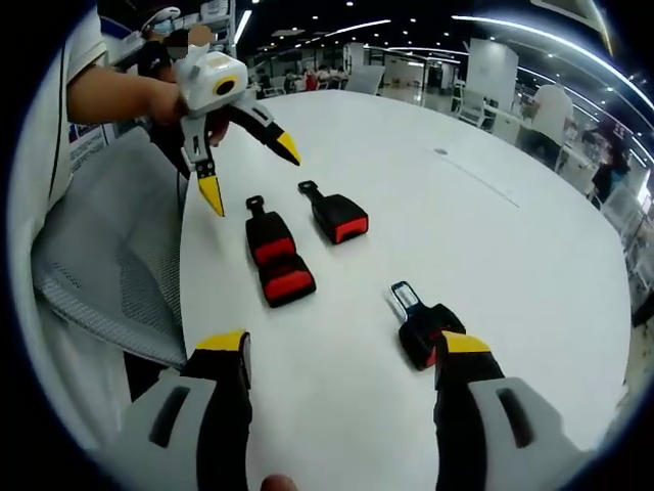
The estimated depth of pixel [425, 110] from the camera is 89 cm.
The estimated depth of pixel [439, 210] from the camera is 32 cm.
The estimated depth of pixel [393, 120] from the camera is 71 cm.
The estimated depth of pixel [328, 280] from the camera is 23 cm.
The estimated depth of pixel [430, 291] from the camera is 22 cm.
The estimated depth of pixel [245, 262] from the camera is 25 cm.
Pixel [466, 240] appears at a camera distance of 27 cm.
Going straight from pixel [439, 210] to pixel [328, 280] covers 22 cm.
